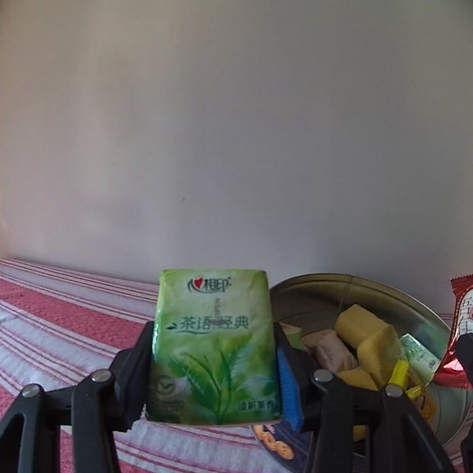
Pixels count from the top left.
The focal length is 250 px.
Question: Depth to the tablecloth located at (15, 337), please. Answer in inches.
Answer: ~10 inches.

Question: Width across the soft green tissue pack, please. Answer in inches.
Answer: ~2 inches.

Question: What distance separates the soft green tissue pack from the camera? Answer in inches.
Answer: ~4 inches.

